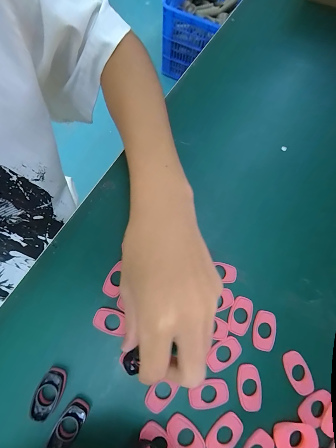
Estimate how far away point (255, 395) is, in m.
0.179
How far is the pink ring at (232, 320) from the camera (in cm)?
19.3
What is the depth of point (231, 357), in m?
0.183
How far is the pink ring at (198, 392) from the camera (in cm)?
17.8
